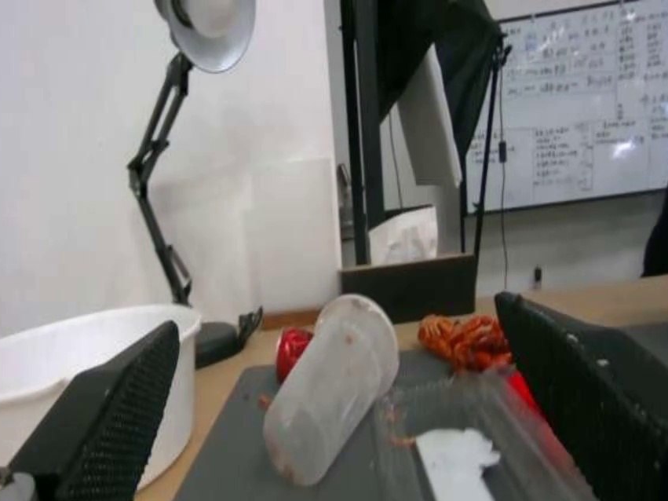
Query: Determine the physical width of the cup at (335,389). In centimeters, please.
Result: 7.5 cm.
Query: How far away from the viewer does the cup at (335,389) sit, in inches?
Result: 11.9 in.
